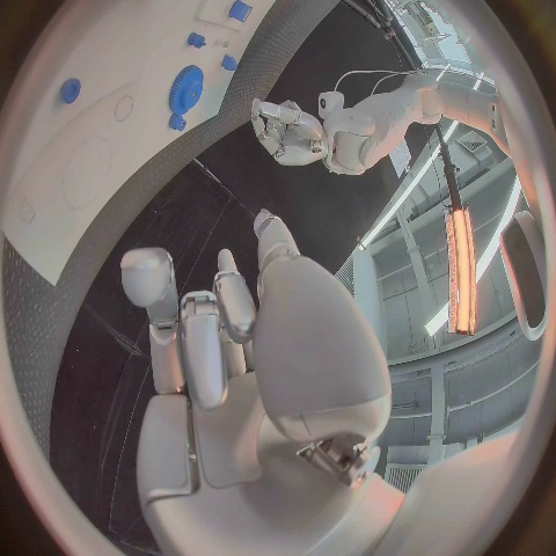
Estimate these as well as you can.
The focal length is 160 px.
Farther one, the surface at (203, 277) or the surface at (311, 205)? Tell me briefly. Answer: the surface at (311, 205)
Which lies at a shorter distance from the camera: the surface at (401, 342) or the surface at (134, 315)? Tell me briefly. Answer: The surface at (134, 315), I think.
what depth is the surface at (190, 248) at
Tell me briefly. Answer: Roughly 702 mm.
